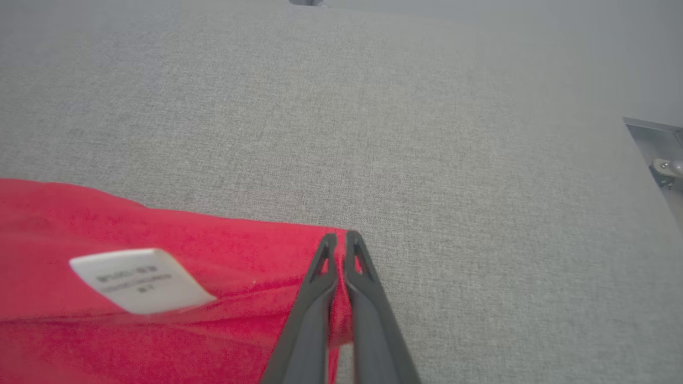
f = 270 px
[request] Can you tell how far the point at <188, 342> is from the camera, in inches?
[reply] approx. 4.6 in
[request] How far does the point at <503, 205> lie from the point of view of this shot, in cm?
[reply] approx. 17.0 cm
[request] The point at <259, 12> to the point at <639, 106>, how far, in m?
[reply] approx. 0.871 m
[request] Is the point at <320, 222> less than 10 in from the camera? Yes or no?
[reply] yes
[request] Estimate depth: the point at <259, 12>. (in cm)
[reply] approx. 28.2 cm
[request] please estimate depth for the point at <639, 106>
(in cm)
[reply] approx. 62.8 cm
